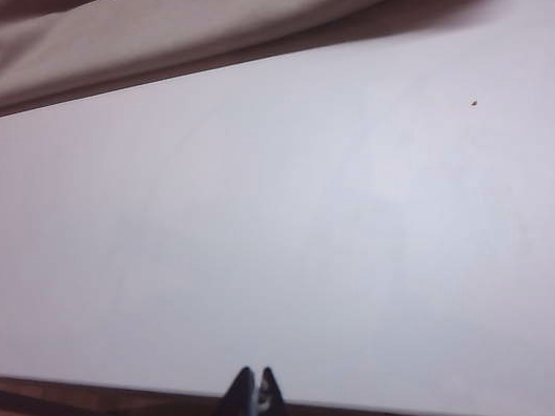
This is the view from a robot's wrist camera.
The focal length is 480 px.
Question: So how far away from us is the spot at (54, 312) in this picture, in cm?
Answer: 23.3 cm

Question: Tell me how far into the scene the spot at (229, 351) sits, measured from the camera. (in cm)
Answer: 18.3 cm

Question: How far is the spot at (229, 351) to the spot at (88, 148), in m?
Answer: 0.168 m

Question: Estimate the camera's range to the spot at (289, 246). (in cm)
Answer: 19.5 cm

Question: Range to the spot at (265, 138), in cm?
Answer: 23.1 cm

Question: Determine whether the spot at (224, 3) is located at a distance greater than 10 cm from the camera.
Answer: Yep

